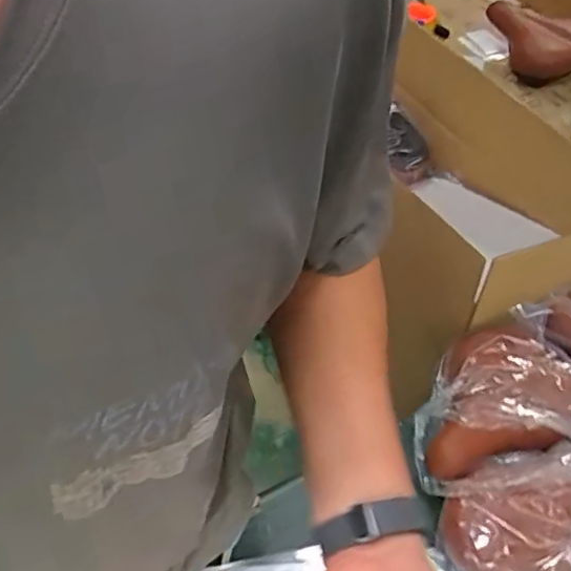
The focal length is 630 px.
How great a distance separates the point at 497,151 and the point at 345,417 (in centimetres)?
89.6

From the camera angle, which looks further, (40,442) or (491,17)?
(491,17)

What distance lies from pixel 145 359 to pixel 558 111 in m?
1.286

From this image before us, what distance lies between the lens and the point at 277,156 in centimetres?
25.0

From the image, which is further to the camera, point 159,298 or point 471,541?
point 471,541

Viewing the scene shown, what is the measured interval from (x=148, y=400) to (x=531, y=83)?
1.282 meters

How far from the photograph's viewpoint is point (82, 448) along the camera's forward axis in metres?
0.262

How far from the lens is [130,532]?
35.4 centimetres

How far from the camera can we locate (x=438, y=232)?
2.846 ft

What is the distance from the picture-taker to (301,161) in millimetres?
260

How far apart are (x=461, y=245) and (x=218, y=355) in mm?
616

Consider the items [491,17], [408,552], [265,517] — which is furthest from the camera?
[491,17]

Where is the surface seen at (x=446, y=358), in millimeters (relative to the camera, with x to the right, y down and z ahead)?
(221, 100, 850)

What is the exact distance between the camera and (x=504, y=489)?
0.677 m

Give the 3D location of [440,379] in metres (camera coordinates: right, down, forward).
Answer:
(0.213, 0.129, 0.854)

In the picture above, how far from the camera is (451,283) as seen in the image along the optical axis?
2.783 ft

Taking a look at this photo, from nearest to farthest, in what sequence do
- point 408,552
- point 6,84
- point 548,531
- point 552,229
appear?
1. point 6,84
2. point 408,552
3. point 548,531
4. point 552,229

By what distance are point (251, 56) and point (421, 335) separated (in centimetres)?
71.7

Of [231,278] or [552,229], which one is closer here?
[231,278]

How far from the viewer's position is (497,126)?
1.169 m

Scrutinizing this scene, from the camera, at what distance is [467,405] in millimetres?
721

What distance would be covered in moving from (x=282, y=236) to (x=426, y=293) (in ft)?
2.101

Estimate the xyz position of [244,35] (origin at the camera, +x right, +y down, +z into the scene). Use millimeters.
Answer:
(-14, -85, 216)
